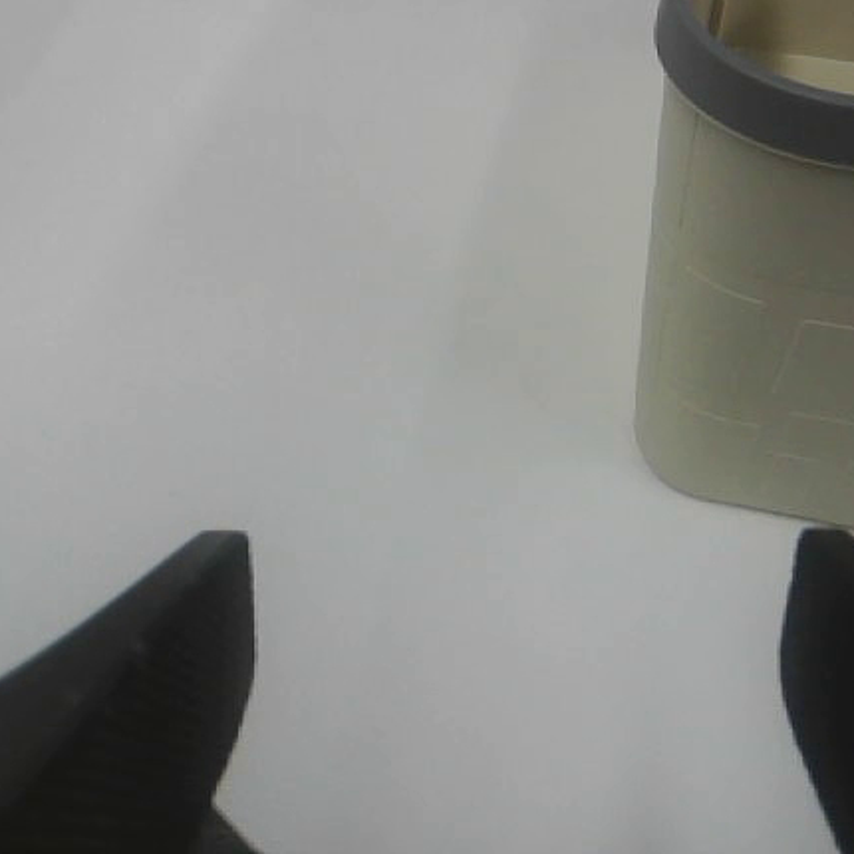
lateral gap from the gripper to the beige basket near column 839, row 378:
Right by 10 cm.
the beige basket near column 839, row 378 offset from the gripper tips along pointing direction:
18 cm.
